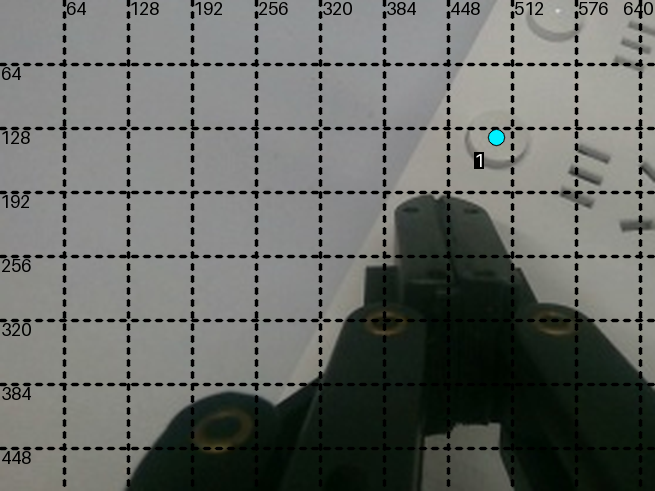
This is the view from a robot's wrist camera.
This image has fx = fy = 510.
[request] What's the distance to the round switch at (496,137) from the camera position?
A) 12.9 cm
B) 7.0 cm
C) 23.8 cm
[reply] A
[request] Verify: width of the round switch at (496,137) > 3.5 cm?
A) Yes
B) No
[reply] B
